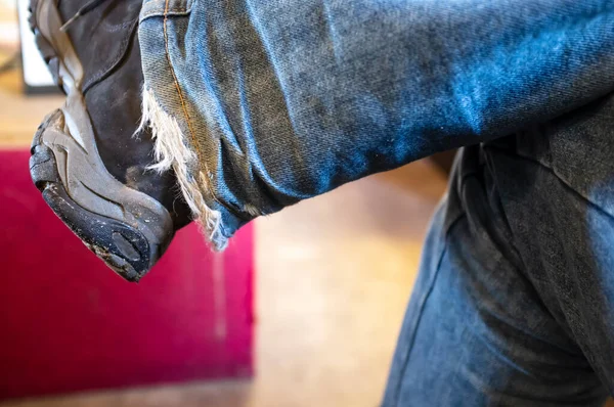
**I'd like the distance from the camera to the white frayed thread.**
Approximately 483 millimeters.

